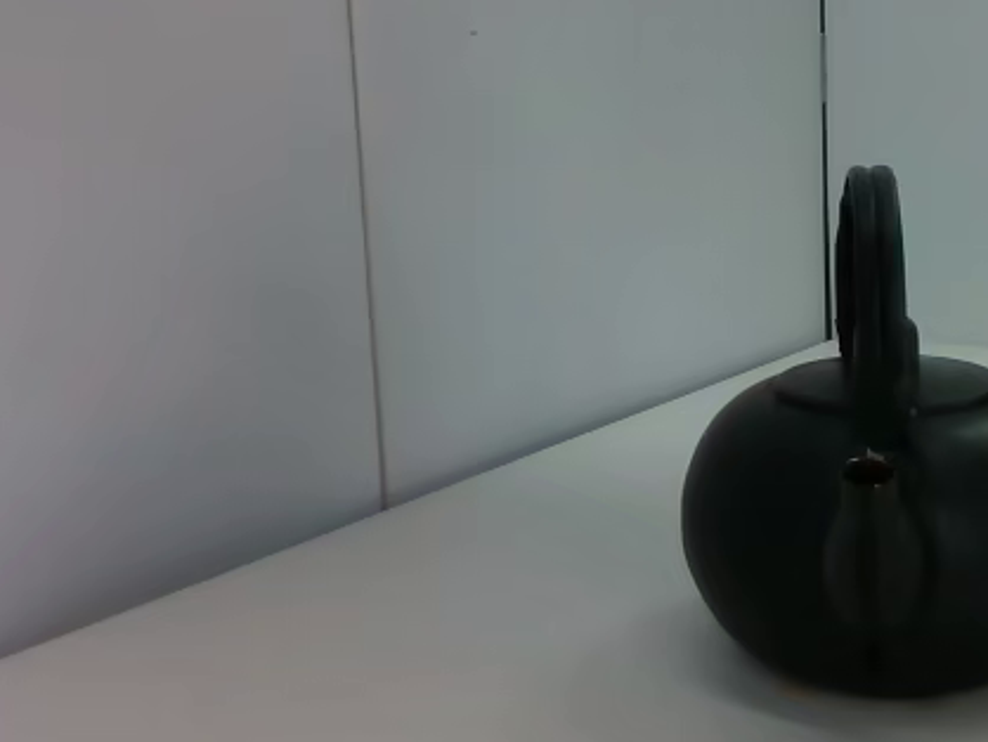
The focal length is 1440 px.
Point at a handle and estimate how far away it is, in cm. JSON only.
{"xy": [880, 339], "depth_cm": 42.5}
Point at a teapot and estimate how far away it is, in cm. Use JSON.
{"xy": [899, 511], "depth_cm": 39.4}
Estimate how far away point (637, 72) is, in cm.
78.9
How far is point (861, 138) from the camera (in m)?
0.944
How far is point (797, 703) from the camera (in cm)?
43.8
